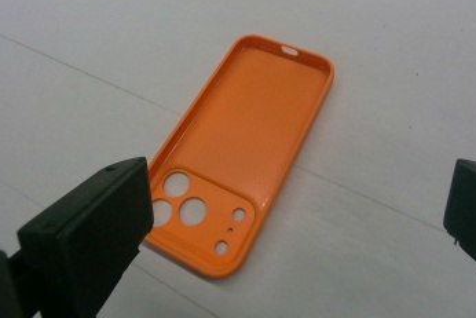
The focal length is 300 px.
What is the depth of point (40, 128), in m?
0.208
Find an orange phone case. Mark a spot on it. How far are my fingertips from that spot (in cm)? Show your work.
Where the fingertips would meet: pixel (292, 170), depth ≈ 11.2 cm
Orange phone case: pixel (231, 145), depth ≈ 19.1 cm
Ahead = object depth - fingertip depth = 19.1 - 11.2 = 7.9 cm
Right of the fingertips ≈ -3.3 cm
Down from the fingertips ≈ -1.1 cm
Straight-line distance = sqrt(ahead^2 + right^2 + down^2) = sqrt(7.9^2 + (-3.3)^2 + (-1.1)^2) = 8.6 cm
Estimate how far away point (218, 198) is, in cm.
17.8
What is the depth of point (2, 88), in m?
0.225
